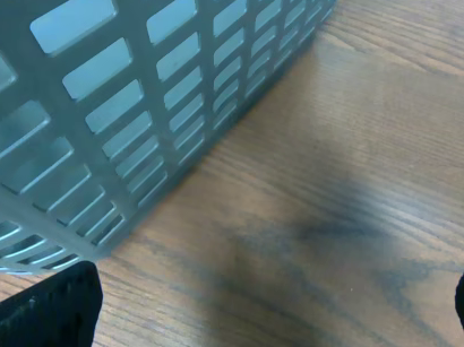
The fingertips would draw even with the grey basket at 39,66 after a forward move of 3.6 centimetres.
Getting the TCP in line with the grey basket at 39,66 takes 6.8 centimetres to the left and 4.8 centimetres up.
